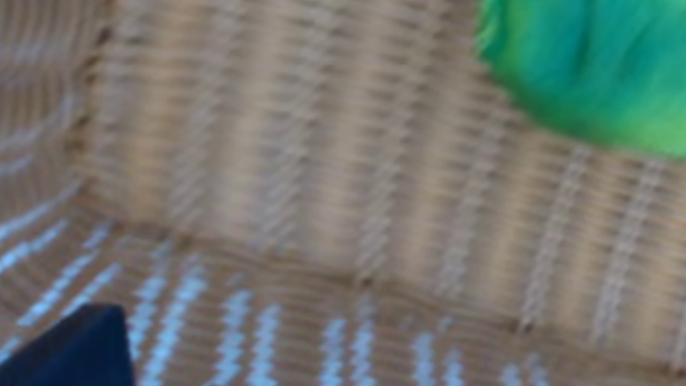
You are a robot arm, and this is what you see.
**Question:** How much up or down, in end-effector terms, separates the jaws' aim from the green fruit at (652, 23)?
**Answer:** 3 centimeters up.

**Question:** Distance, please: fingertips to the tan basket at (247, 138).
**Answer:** Approximately 11 centimeters.

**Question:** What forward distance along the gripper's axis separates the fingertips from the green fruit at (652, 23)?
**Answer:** Approximately 6 centimeters.

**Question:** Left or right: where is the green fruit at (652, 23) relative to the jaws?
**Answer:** Right.

